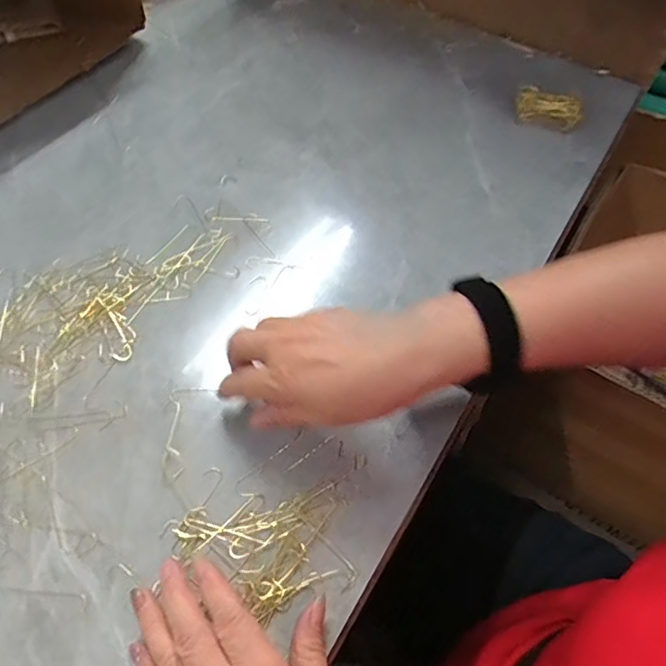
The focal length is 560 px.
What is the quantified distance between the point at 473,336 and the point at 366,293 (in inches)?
7.41

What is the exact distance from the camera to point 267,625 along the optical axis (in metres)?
0.332

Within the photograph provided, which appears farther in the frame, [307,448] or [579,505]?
[579,505]

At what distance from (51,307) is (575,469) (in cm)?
60.9

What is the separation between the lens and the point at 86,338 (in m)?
0.449

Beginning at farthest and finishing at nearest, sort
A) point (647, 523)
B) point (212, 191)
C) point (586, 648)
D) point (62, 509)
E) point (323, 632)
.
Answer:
point (647, 523) > point (212, 191) > point (62, 509) > point (323, 632) > point (586, 648)

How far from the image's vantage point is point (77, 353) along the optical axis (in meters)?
0.441

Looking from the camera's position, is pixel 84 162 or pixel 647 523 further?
pixel 647 523

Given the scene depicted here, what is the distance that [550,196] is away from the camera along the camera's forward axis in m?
0.584

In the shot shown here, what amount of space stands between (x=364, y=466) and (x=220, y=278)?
0.691 feet

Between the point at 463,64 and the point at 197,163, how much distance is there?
1.233ft

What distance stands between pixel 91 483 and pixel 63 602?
0.075 m

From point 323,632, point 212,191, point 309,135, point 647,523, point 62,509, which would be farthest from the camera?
point 647,523

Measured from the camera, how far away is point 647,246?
0.330 m

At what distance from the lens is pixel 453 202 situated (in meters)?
0.580

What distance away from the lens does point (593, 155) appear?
25.44 inches

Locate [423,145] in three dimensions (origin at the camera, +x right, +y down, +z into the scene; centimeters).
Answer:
(10.0, -20.5, 62.5)

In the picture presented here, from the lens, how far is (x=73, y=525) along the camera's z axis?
1.202ft

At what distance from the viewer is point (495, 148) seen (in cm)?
62.9

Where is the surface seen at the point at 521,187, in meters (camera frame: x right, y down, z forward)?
(0.199, -0.154, 0.595)

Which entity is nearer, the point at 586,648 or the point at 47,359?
the point at 586,648

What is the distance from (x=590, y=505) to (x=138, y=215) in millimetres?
658

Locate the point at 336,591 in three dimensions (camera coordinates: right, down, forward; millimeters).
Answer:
(2, 162, 347)
